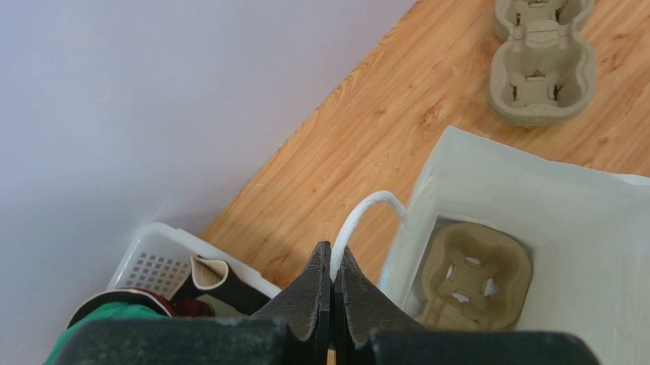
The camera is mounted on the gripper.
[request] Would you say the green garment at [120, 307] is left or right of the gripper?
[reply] Left for the green garment at [120, 307].
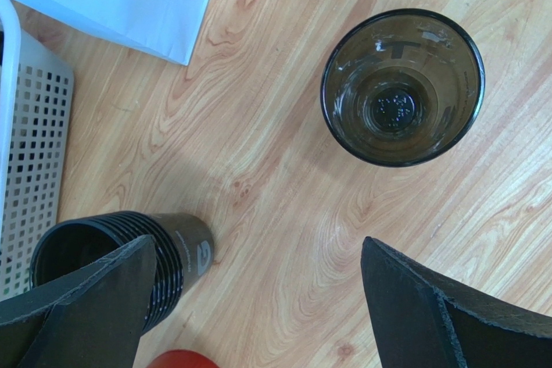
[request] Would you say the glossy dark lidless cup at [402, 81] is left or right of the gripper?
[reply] Right for the glossy dark lidless cup at [402, 81].
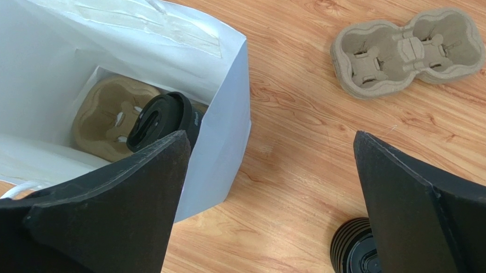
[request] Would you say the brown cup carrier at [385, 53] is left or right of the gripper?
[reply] Right for the brown cup carrier at [385, 53].
